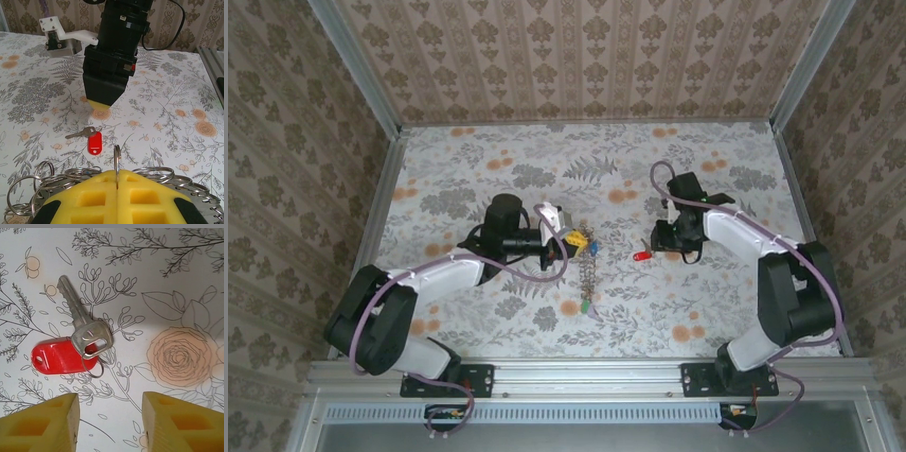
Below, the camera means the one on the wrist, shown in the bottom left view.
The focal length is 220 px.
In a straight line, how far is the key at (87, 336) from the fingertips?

52 mm

